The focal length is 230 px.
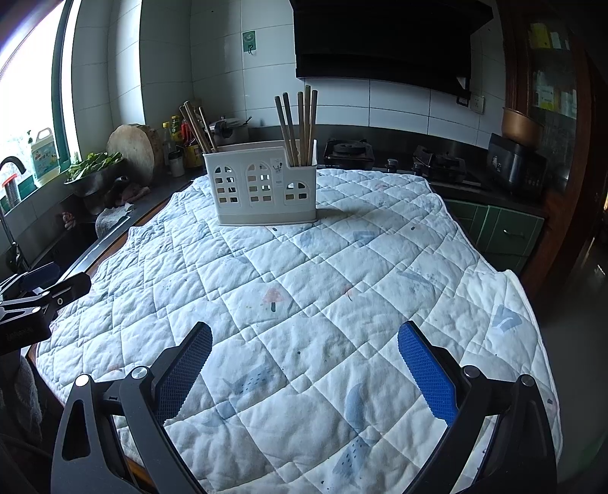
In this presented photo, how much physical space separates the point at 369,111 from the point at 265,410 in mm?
1250

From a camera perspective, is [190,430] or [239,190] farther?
[239,190]

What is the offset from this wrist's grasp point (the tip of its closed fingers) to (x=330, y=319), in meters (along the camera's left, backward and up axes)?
(-0.029, -0.122, -0.030)

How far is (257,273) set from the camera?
1.037 ft

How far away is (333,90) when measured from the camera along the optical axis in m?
0.94

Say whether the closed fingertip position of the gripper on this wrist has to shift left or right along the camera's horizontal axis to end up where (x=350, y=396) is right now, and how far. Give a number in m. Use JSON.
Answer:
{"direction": "right", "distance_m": 0.040}

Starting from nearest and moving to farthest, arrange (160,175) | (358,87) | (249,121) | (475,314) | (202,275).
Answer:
(475,314), (202,275), (160,175), (358,87), (249,121)

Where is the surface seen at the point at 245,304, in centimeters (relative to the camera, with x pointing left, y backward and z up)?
(6.8, -26.9, -5.4)

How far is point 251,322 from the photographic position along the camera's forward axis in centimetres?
24.9

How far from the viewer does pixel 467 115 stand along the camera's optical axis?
0.85 m

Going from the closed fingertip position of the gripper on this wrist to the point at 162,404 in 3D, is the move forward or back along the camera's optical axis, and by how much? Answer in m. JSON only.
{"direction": "back", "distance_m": 0.074}

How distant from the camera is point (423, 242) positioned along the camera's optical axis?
0.36 m

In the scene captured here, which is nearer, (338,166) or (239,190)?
(239,190)

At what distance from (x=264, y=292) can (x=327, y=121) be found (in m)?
1.08

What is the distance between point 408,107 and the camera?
0.92m

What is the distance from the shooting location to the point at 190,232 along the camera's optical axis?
41.5 centimetres

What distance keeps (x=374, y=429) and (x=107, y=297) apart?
0.41 m

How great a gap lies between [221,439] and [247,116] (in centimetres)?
133.1

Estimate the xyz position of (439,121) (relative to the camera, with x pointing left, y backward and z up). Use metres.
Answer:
(-0.723, -0.921, 0.728)

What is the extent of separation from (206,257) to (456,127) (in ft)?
4.39

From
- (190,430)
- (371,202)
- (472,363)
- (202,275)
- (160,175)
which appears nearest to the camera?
(190,430)

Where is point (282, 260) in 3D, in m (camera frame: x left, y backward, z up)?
(0.029, -0.335, -0.002)

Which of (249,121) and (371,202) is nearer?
(371,202)

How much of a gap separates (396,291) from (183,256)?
0.33m

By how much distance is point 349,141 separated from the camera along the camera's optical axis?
96.6 centimetres

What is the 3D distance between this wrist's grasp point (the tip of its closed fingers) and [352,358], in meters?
0.11

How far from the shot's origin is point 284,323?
248 millimetres
